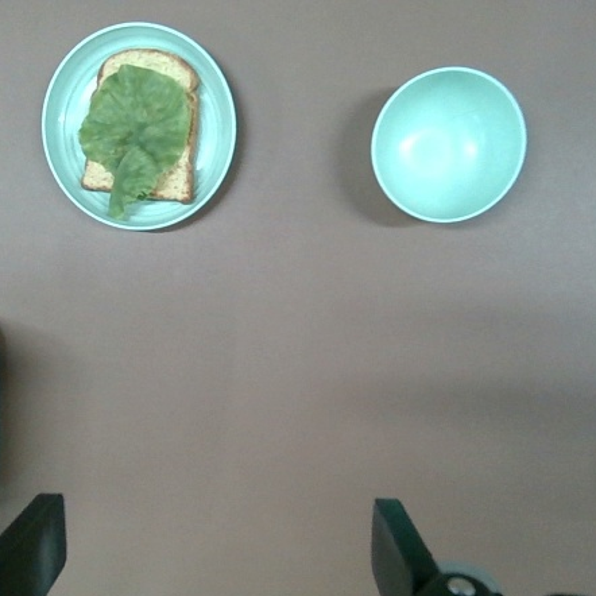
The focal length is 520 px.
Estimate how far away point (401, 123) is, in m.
0.49
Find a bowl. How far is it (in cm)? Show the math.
Pixel: (448, 143)
Edges: (371, 144), (526, 144)
Apparent span = 526 - 371 = 155 px
Actual span: about 13.8 cm
Depth = focal length * actual span / apparent span = 520 * 13.8 / 155 = 46.3 cm
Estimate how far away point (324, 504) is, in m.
0.59
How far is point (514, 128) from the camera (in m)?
0.47
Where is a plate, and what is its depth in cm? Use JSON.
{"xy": [216, 124], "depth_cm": 52.6}
